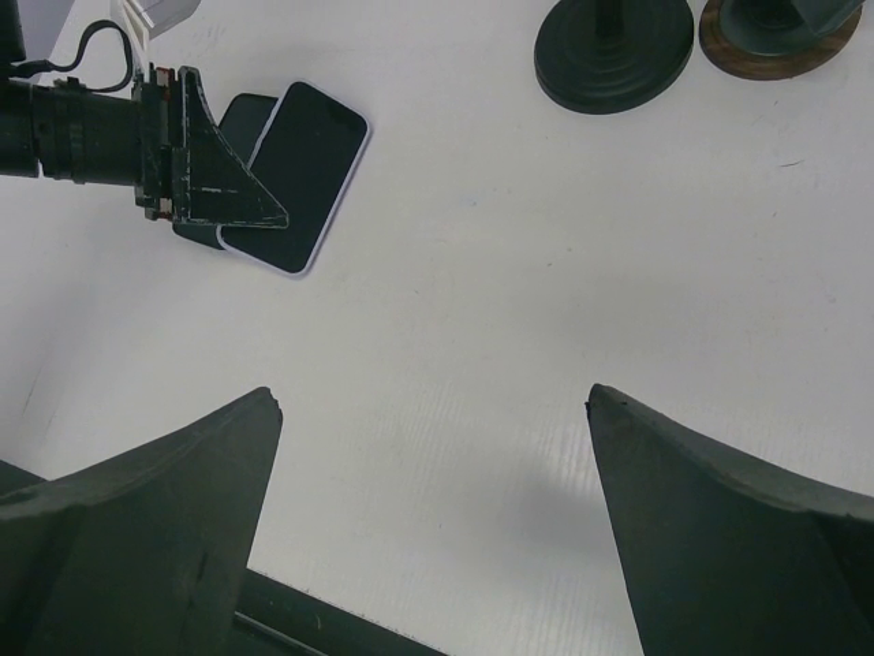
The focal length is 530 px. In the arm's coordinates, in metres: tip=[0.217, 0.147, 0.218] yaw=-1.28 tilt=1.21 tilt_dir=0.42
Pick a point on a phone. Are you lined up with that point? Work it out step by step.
Phone: pixel (310, 144)
Where the gripper would land if lowered straight down: (547, 455)
Gap right in the image: about -0.184 m
Gap up in the image: about 0.269 m
Image right, in the arm's axes = (cos(yaw), sin(yaw)) = (cos(-1.28), sin(-1.28)) = (0.287, -0.958)
Image up, in the arm's axes = (-sin(yaw), cos(yaw)) = (0.958, 0.287)
Move = gap right * image right + gap up * image up = -0.184 * (0.287, -0.958) + 0.269 * (0.958, 0.287) = (0.205, 0.253) m
New position = tip + move = (0.217, 0.147) + (0.205, 0.253) = (0.422, 0.400) m
Distance to move = sqrt(0.205^2 + 0.253^2) = 0.326 m
Lined up (within 0.02 m)? 0.326 >= 0.02, so no
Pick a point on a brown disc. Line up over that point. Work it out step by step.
Brown disc: pixel (739, 62)
Where the gripper would land if lowered straight down: (547, 455)
Gap right in the image: about 0.148 m
Gap up in the image: about 0.253 m
Image right, in the arm's axes = (cos(yaw), sin(yaw)) = (cos(-1.28), sin(-1.28)) = (0.287, -0.958)
Image up, in the arm's axes = (-sin(yaw), cos(yaw)) = (0.958, 0.287)
Move = gap right * image right + gap up * image up = 0.148 * (0.287, -0.958) + 0.253 * (0.958, 0.287) = (0.285, -0.069) m
New position = tip + move = (0.217, 0.147) + (0.285, -0.069) = (0.502, 0.078) m
Distance to move = sqrt(0.285^2 + (-0.069)^2) = 0.293 m
Lined up to begin with (within 0.02 m)? 0.293 >= 0.02, so no
